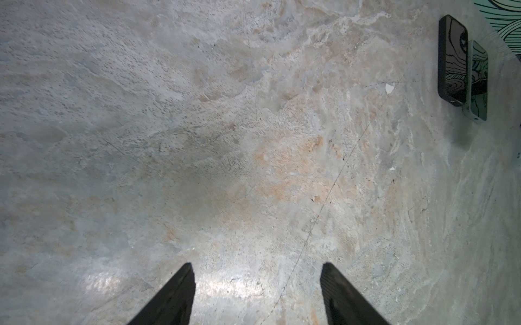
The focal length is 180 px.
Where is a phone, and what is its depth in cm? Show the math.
Position in the image: (453, 36)
Edges: (453, 17), (453, 104)
Span in pixels = 104 - 17 = 87 px
Physical span ≈ 15.4 cm
Distance = focal length · physical span / span in pixels = 180 · 15.4 / 87 = 31.9 cm
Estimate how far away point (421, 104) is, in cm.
30.3
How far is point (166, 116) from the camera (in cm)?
15.4
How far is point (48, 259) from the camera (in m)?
0.122
